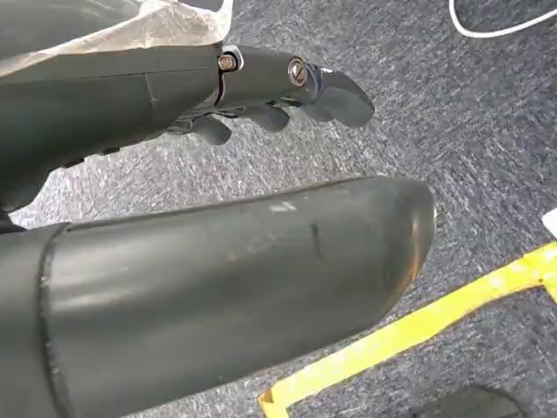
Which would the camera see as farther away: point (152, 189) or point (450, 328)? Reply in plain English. Point (152, 189) sits farther back.
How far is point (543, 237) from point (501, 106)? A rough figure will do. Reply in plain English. Just about 165 millimeters.
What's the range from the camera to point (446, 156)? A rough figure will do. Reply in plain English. Depth: 491 millimeters.
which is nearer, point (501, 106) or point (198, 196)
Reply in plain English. Point (501, 106) is nearer.
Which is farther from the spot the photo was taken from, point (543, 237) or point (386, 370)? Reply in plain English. I think point (386, 370).
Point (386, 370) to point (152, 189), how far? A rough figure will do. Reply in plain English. Somewhere around 511 millimeters.
